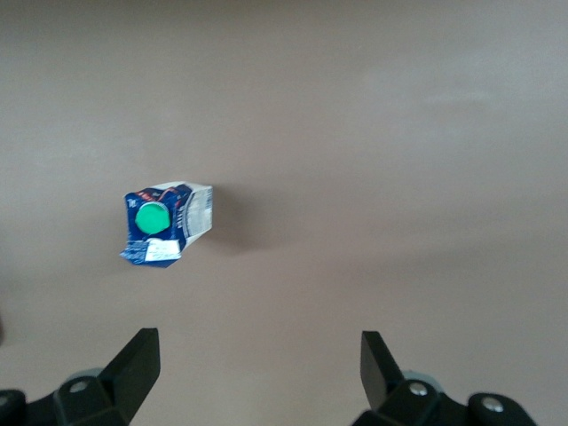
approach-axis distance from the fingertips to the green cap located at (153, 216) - 0.21 m
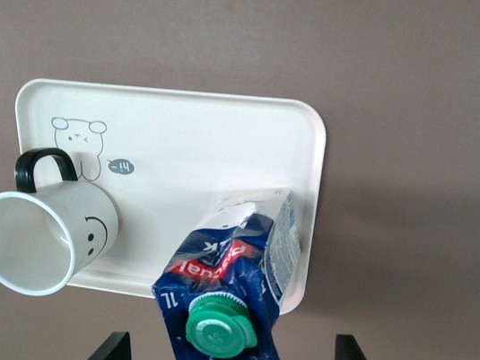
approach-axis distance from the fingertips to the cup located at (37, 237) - 0.20 m
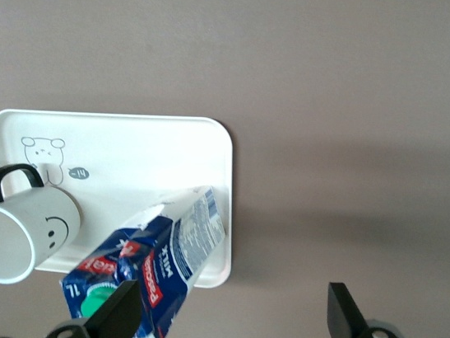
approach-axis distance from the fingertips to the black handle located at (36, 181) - 0.24 m
